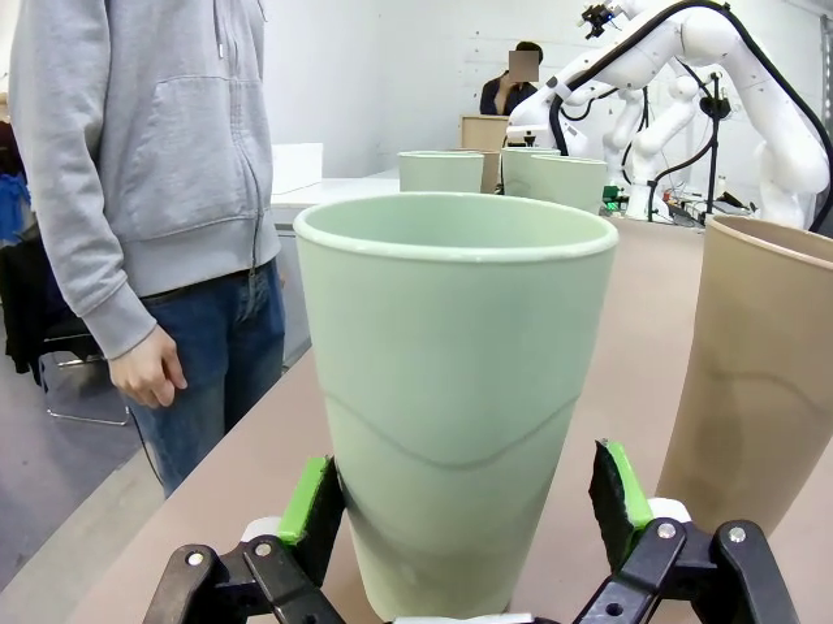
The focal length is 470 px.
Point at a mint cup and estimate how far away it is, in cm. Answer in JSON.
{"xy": [456, 302], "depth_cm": 8.5}
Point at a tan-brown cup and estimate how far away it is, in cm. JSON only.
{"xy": [752, 425], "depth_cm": 14.3}
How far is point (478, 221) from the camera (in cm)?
15.0
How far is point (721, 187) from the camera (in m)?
2.926
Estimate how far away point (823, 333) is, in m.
0.116
